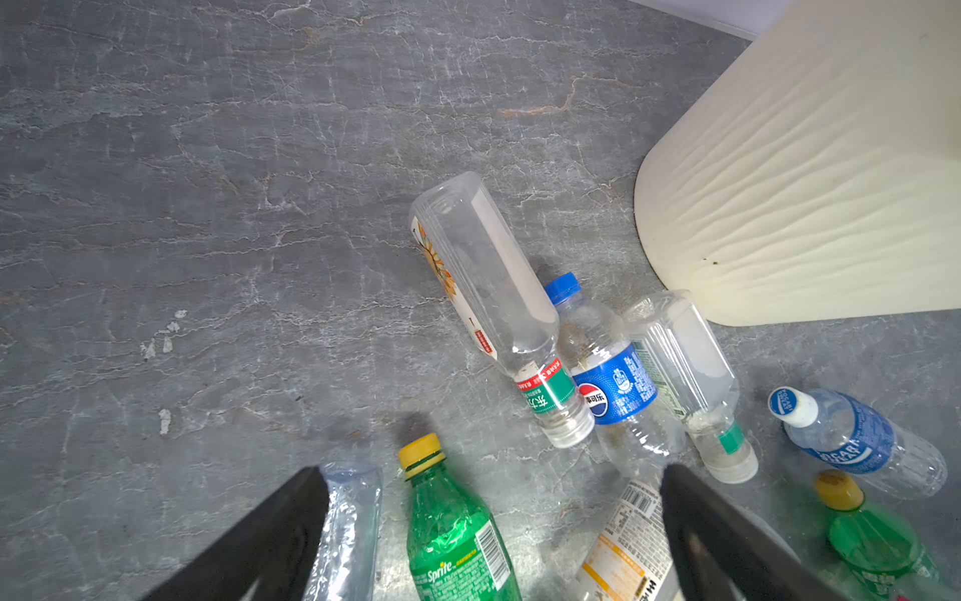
1. An arrow in the image starts at the white cap at column 799, row 408 and ends at the yellow cap at column 422, row 454. Ignoring vertical movement, which way does it point, left or right?
A) right
B) left
B
2. If I want a cropped picture showing the yellow cap at column 422, row 454 without the white cap at column 799, row 408, should I cut from the right or left side?
A) left
B) right
B
